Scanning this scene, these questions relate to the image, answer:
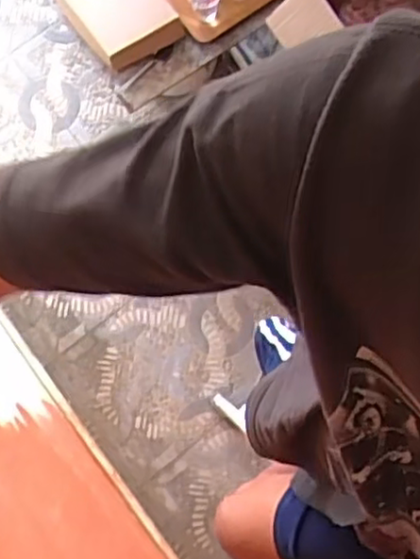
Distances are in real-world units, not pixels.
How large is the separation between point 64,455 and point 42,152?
2.641 ft

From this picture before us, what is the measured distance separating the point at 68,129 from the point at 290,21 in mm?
816

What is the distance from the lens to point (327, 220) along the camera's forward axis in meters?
0.239

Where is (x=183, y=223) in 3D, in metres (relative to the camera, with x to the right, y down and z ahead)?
(-0.011, -0.023, 0.277)

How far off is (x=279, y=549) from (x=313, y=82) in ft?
2.408

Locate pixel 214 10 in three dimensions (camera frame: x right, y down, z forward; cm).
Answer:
(1.1, -59.0, 145.0)

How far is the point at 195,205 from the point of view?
270 millimetres

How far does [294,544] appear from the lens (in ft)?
2.733

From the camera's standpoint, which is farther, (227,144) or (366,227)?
(227,144)

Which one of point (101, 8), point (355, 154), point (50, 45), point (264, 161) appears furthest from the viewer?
point (50, 45)

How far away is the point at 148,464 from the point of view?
5.726 ft

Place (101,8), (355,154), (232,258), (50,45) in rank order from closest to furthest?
1. (355,154)
2. (232,258)
3. (101,8)
4. (50,45)

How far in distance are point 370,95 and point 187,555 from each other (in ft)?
5.495

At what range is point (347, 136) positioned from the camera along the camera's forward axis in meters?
0.222

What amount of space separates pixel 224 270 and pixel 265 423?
398mm

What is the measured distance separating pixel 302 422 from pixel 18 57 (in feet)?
5.424

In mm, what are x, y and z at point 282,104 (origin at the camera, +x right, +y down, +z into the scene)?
(27, -65, 244)

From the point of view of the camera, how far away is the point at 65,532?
4.205 feet

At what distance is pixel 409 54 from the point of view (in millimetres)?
218

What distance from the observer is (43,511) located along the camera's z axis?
1.268 meters

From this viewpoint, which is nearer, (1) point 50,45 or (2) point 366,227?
(2) point 366,227

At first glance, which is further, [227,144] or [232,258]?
[232,258]

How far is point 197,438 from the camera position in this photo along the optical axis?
1759mm
